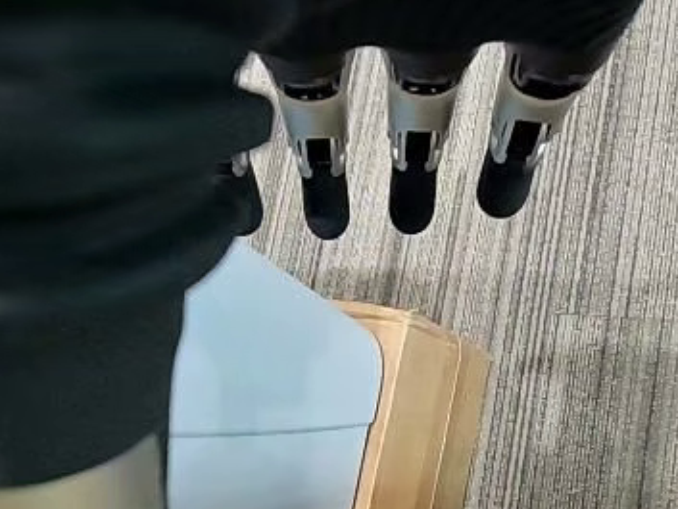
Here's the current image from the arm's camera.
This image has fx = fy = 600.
Query: Estimate the true distance between the point at <479, 225> and the point at <509, 242>. Use m. Just the number.
Result: 0.036
Query: If I'm looking through this camera, how far away is the point at <290, 408>, in m? Just the number.
Result: 0.297
Query: Depth reading at the point at <223, 450>, in m? Just the number.
Result: 0.257
Query: Depth reading at the point at <483, 70>, in m? Just the number.
Result: 0.623
Query: What's the distance from my viewpoint to the point at <594, 29>, in m? Just the number.
Result: 0.083
Query: Depth reading at the point at <509, 242>, in m? Just the number.
Result: 0.557
